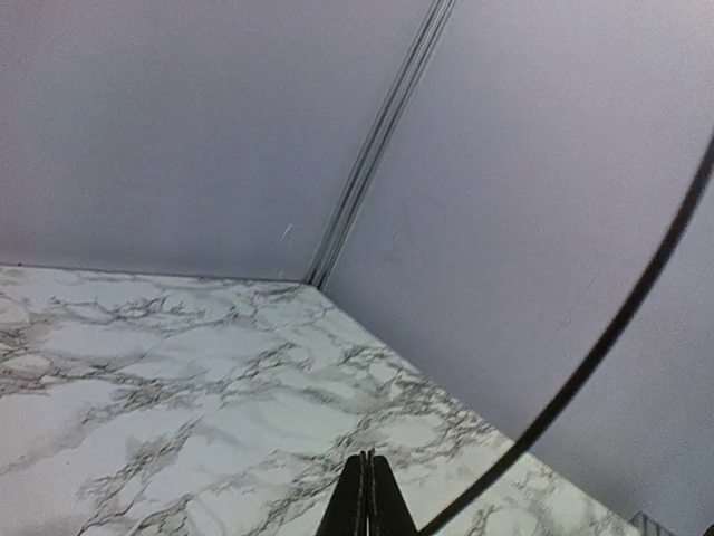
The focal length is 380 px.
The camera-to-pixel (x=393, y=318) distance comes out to 67 cm.
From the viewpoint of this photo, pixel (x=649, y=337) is 41 cm away.
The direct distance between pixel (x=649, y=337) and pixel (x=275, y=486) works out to 49 cm.
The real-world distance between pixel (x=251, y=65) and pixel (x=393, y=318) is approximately 47 cm.
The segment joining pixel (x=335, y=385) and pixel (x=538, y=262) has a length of 34 cm.
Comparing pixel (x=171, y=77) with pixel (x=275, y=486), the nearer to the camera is pixel (x=275, y=486).
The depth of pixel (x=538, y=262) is 52 cm.
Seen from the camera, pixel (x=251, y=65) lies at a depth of 46 cm.
